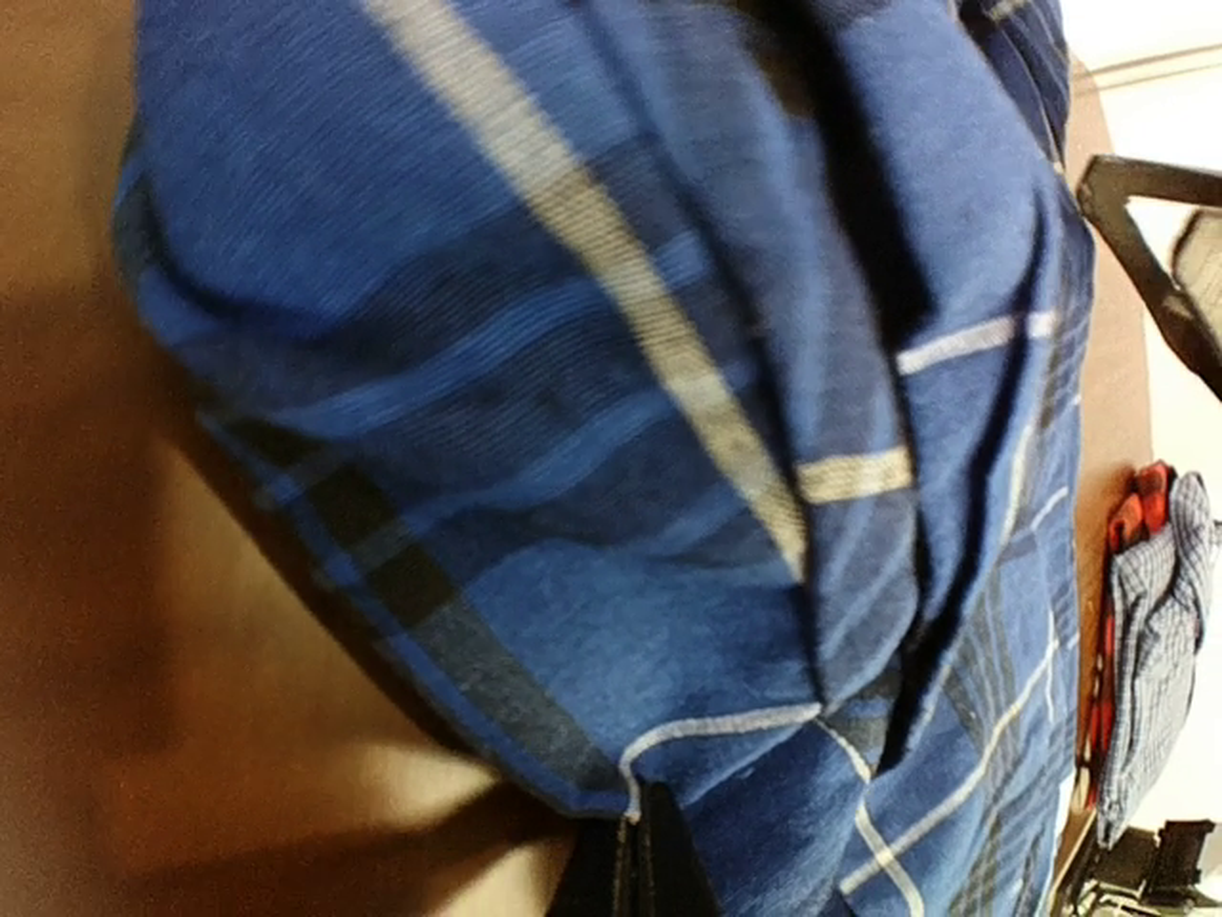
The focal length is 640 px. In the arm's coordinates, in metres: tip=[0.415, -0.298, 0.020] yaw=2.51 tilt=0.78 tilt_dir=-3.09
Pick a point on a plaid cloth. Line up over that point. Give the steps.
Plaid cloth: at (1159, 577)
Spot straight below the gripper: (600, 791)
Gap right in the picture ≈ 0.413 m
Gap up in the picture ≈ -0.003 m
Picture right, in the arm's axes = (cos(yaw), sin(yaw)) = (cos(2.51), sin(2.51)) = (-0.807, 0.590)
Picture up, in the arm's axes = (-sin(yaw), cos(yaw)) = (-0.590, -0.807)
Move = gap right × picture right + gap up × picture up = 0.413 × (-0.807, 0.590) + (-0.003) × (-0.590, -0.807) = (-0.332, 0.246) m
Target = tip + move = (0.415, -0.298) + (-0.332, 0.246) = (0.083, -0.052) m
Distance to move = √((-0.332)² + 0.246²) = 0.413 m
Lined up already (within 0.02 m)? 0.413 ≥ 0.02, so no
